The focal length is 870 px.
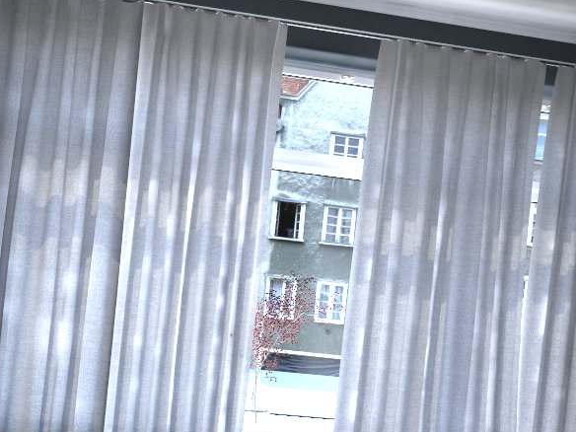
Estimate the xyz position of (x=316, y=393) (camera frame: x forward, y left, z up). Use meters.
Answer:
(4.45, -0.15, -0.91)

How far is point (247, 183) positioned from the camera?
407 centimetres

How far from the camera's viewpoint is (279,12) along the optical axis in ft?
14.1

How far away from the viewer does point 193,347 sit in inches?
156

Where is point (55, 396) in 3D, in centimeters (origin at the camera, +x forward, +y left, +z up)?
(386, 105, -81)

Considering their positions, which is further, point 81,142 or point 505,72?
point 505,72

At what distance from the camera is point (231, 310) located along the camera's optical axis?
4.02 metres

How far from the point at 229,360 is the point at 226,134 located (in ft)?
3.39

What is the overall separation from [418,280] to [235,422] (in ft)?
3.60

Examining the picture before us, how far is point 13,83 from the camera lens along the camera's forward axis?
390cm

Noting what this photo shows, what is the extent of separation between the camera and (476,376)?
418 cm

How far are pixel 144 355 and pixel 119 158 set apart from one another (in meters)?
0.89

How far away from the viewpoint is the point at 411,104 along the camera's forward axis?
419 centimetres

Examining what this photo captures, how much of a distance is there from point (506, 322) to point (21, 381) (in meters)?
2.27

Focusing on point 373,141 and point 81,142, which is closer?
point 81,142

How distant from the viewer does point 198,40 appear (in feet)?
13.1

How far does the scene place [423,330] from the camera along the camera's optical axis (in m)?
4.13

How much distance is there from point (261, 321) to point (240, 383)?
1.71 feet

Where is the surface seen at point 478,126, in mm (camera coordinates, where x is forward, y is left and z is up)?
(4283, -908, 421)

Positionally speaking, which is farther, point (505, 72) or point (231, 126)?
point (505, 72)

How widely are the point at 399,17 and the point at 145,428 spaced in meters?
2.33
